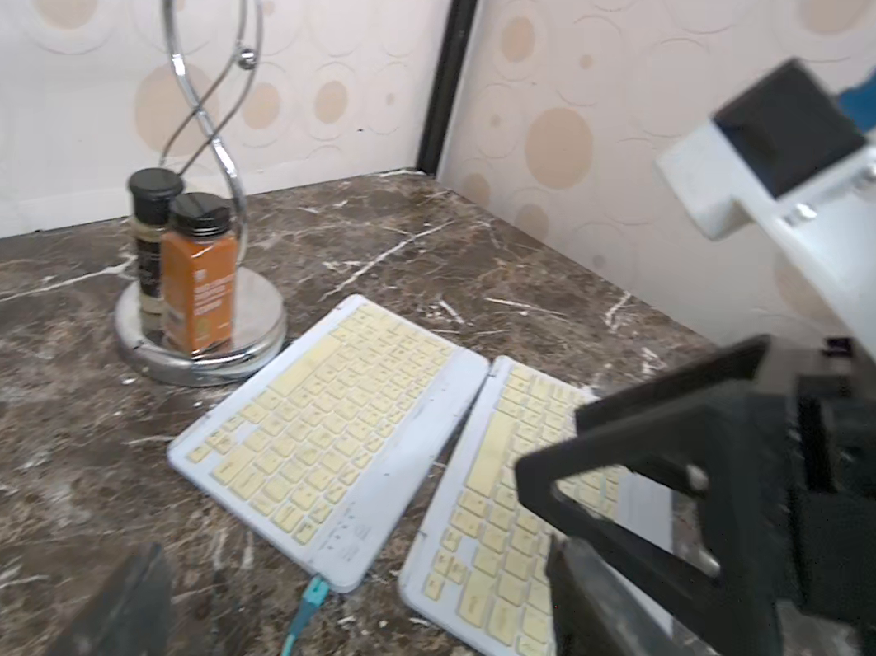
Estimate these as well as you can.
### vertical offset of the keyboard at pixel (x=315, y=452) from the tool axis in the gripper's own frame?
7.9 in down

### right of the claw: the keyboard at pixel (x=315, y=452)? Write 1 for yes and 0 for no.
0

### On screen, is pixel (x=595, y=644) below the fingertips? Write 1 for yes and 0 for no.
1

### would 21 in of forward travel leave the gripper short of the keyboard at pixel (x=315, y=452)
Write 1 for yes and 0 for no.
0

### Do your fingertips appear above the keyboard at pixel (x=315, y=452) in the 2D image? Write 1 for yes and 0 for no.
0

